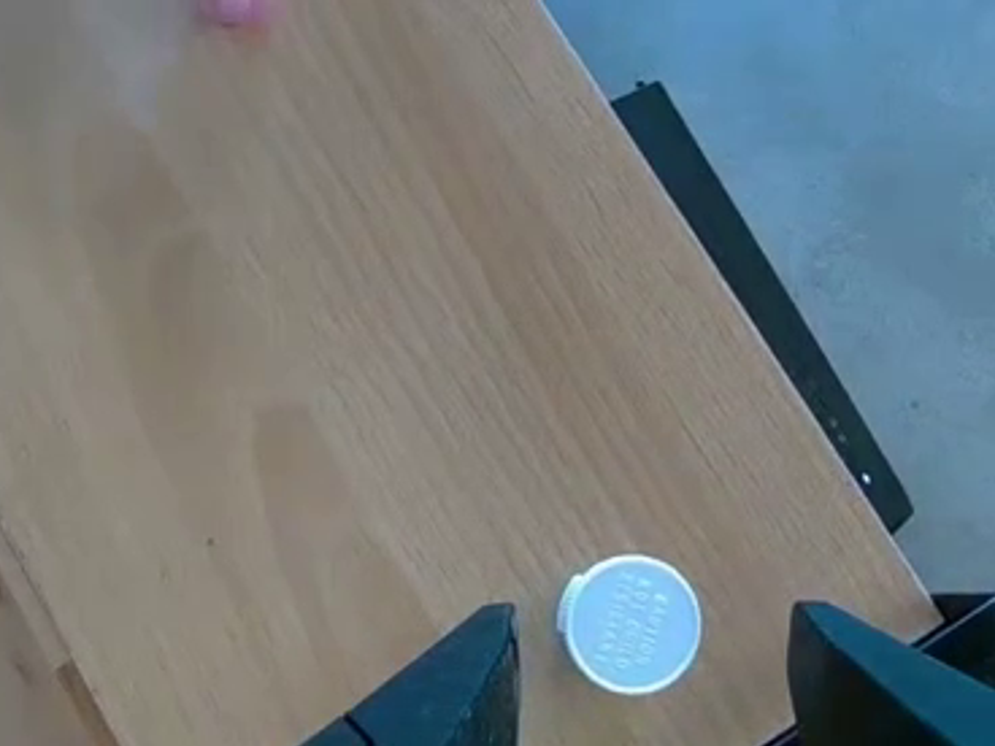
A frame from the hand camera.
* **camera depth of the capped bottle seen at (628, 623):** 0.166 m
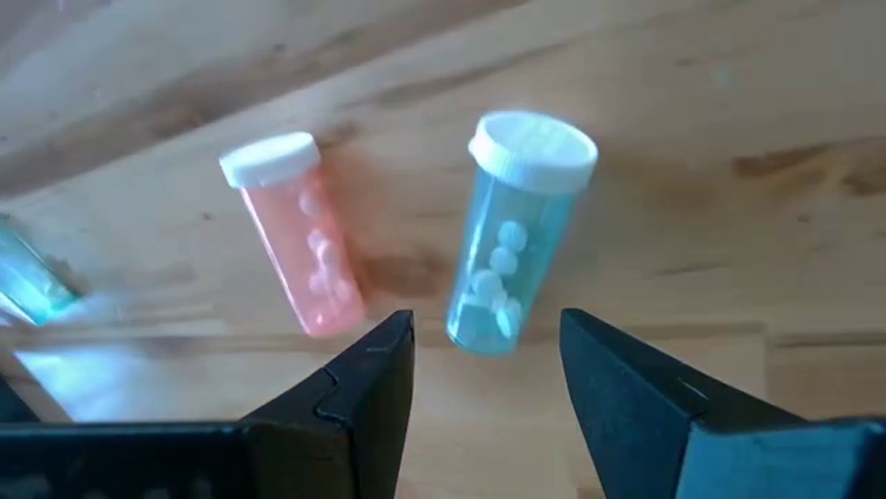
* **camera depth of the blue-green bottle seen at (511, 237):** 0.107 m
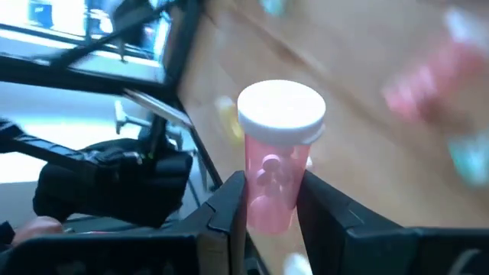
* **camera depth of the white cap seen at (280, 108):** 0.077 m
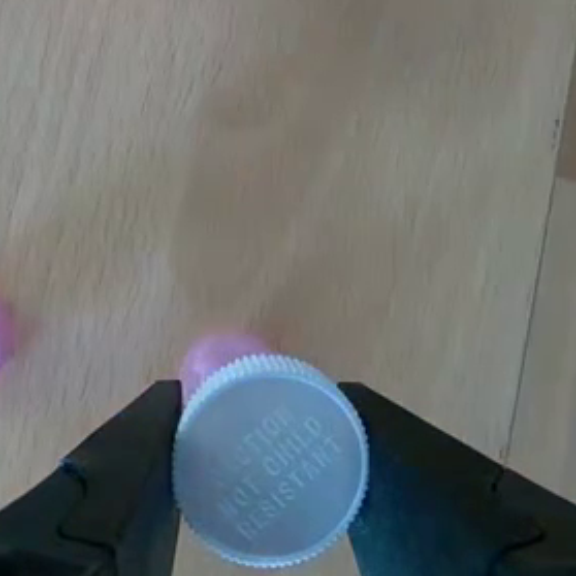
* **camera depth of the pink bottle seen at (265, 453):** 0.086 m
